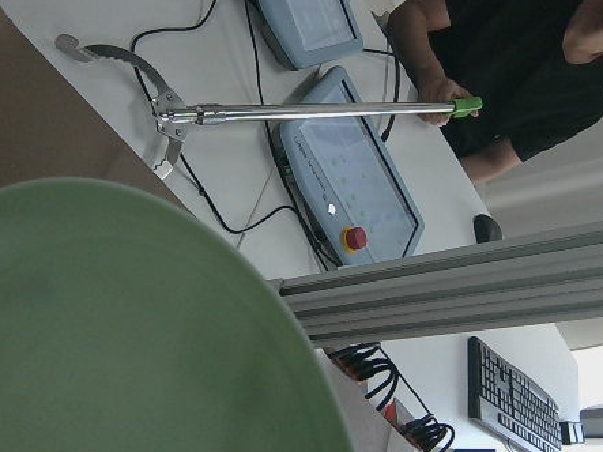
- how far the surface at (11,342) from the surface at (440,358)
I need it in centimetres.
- 86.7cm.
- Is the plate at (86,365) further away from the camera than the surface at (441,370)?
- No.
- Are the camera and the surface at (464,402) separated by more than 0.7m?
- Yes.
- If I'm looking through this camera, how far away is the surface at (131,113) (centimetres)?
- 60.5cm.
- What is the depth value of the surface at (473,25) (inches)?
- 52.9in.
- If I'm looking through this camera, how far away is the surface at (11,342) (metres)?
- 0.224m.
